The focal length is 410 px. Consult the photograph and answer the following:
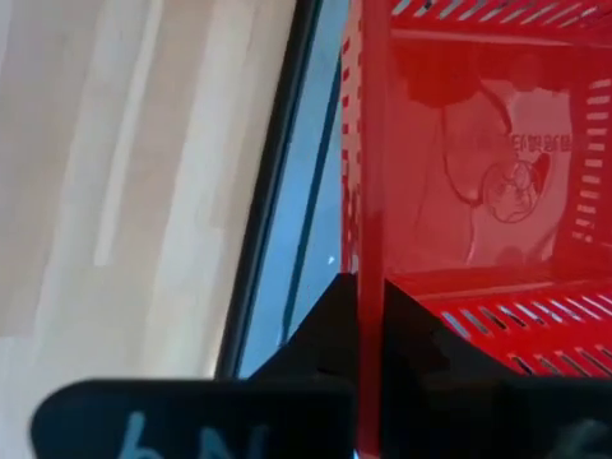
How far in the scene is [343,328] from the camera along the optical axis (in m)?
0.076

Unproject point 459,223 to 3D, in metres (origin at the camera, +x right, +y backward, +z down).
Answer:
(0.076, -0.201, -0.003)

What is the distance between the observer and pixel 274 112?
1.430 ft

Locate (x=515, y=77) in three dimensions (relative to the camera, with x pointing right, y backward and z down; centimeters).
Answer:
(10.1, -19.5, -7.4)

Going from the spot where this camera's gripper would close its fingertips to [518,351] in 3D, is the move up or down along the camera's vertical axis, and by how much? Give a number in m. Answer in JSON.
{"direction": "down", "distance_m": 0.034}

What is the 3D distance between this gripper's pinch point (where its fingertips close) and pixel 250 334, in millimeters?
378

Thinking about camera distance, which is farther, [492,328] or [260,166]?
[260,166]

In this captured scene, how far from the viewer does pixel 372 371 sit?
2.85 inches

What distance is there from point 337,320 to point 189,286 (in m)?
0.342

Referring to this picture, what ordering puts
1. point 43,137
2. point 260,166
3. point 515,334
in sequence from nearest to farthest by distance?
1. point 515,334
2. point 43,137
3. point 260,166

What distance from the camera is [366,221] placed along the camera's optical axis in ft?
0.284

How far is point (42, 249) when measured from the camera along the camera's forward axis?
0.942 ft

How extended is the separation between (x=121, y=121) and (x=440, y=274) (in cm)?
25.7

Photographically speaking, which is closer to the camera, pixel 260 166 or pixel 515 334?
pixel 515 334

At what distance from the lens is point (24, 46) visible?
9.99 inches

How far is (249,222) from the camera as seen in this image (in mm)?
440

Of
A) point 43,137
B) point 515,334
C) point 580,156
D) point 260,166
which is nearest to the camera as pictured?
point 515,334

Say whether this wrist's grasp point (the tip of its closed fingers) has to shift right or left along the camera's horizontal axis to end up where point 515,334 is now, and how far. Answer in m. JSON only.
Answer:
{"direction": "right", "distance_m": 0.083}

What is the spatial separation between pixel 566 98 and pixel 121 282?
1.098 ft

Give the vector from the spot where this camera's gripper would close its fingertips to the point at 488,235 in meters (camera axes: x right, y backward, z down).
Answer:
(0.082, -0.097, -0.015)

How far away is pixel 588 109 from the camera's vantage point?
0.207m

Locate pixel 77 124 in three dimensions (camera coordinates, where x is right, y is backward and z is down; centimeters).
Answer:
(-16.2, -28.8, -7.5)

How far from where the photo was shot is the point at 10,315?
0.278 m

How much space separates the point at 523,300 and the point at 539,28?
5.19 inches

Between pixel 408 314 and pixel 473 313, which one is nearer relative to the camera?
pixel 408 314

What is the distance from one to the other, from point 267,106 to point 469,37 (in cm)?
27.1

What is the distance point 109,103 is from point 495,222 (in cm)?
27.5
